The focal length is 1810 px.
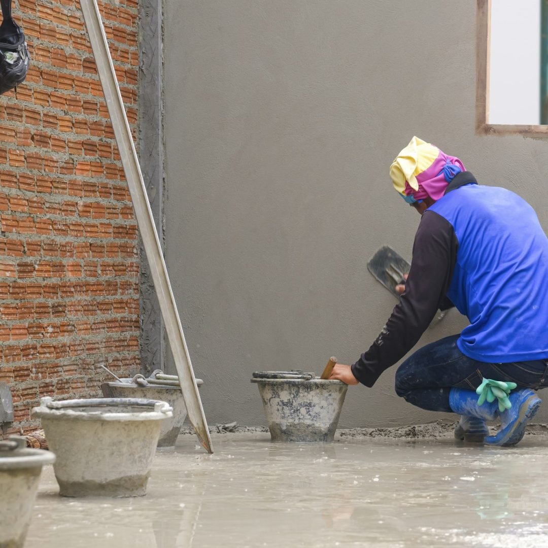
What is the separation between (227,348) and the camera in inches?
372

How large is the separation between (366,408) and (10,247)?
246 centimetres

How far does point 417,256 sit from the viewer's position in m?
7.68

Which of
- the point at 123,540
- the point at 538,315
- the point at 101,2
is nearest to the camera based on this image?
the point at 123,540

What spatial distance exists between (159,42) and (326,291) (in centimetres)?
159

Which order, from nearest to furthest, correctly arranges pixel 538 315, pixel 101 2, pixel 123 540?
pixel 123 540, pixel 538 315, pixel 101 2

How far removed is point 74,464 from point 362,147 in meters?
4.22

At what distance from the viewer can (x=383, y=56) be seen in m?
9.22

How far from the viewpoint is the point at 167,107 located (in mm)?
9609

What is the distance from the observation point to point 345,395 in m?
8.93

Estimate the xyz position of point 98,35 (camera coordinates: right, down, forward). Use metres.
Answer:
(-0.66, -0.90, 6.84)

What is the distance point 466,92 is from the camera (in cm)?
912

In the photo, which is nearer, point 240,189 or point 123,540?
point 123,540

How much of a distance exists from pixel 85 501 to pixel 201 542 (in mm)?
1100

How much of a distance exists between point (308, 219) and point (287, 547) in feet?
17.2

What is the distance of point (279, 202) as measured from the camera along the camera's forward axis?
30.8 ft

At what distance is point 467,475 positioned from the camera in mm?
6203

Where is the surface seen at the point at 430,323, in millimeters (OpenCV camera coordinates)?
(730, 232, 8469)

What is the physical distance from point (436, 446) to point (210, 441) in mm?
1101

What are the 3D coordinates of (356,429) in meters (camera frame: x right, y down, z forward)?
(0.42, 0.79, 9.20)

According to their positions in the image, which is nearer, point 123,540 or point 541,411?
point 123,540

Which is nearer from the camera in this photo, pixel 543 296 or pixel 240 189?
pixel 543 296

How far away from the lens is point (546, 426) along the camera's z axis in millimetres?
9047
